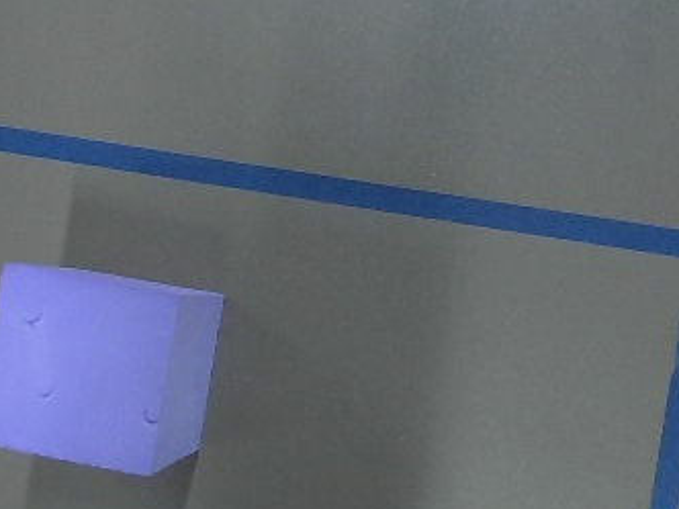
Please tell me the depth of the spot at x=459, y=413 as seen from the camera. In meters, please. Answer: 0.353 meters
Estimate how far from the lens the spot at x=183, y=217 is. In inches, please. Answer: 14.6 inches
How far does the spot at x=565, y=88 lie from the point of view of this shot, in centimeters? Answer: 35.4 centimeters
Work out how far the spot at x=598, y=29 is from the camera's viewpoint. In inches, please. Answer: 13.9 inches
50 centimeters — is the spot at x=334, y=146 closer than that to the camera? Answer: yep
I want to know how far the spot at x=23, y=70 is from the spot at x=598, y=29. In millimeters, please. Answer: 225 millimeters
